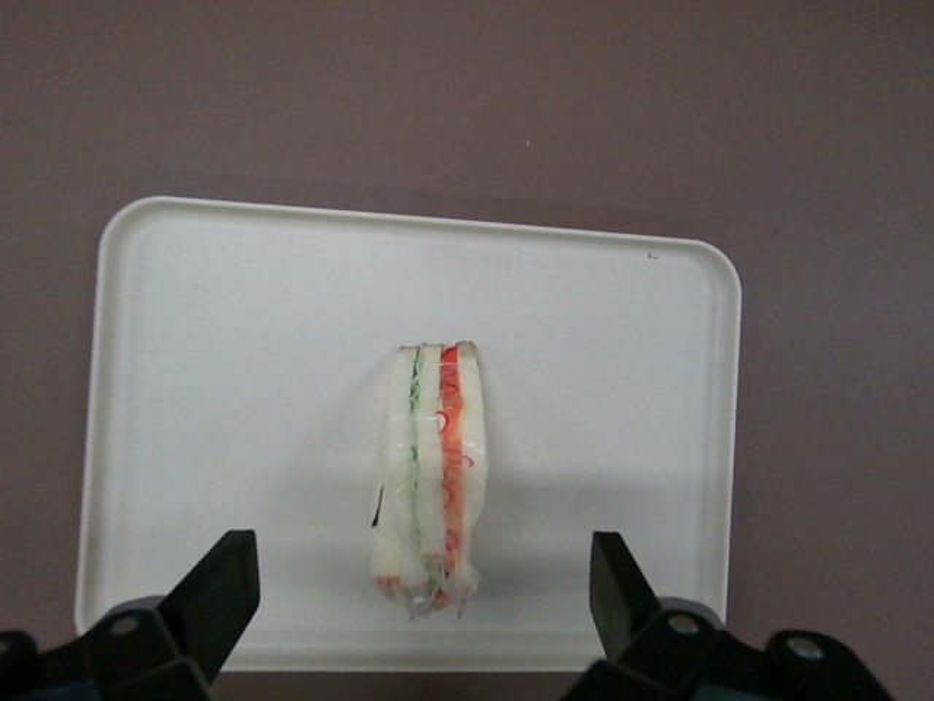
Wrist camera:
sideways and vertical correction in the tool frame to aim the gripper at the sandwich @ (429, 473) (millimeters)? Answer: Left by 8mm, down by 26mm.
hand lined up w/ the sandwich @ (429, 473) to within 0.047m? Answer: Yes.
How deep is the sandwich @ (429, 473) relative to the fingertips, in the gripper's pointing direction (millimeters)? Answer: 119mm.
